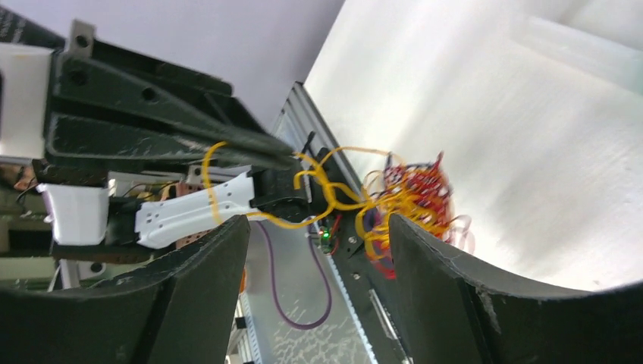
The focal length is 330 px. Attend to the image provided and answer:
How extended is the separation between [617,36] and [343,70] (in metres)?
0.380

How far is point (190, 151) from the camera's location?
0.180 meters

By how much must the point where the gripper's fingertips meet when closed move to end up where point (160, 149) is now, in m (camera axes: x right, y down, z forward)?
(-0.086, -0.035, 0.029)

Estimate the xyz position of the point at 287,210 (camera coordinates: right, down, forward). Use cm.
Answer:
(-4.4, 3.7, 44.7)

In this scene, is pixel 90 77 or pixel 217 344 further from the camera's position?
pixel 90 77

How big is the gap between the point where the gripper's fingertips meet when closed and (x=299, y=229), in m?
0.500

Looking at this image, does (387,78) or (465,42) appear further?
(387,78)

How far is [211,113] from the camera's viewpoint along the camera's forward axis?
0.674 feet

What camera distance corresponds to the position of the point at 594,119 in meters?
0.270

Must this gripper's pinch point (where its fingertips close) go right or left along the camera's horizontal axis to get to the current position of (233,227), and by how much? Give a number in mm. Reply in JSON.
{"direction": "left", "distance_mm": 31}

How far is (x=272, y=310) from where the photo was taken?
0.698m

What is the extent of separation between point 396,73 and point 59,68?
0.403 meters

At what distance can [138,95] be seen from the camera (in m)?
0.171

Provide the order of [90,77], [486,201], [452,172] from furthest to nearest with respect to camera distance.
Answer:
[452,172]
[486,201]
[90,77]

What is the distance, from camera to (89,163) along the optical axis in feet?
0.601

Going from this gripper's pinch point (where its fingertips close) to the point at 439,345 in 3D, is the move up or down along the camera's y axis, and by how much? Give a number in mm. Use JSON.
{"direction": "down", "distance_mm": 26}

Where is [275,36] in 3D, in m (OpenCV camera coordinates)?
(-0.087, -0.287, 0.641)

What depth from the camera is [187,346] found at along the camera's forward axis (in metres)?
0.082

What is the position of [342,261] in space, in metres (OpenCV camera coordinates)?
(0.035, 0.123, 0.516)

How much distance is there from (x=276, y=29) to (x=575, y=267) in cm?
59.4

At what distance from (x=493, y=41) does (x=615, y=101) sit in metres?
0.136

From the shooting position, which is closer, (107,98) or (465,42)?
(107,98)

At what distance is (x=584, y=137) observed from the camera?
274mm

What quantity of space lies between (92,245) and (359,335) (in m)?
0.395

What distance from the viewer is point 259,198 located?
0.441 metres

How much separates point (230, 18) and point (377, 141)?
357mm

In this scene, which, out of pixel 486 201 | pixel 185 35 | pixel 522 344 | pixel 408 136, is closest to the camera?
pixel 522 344
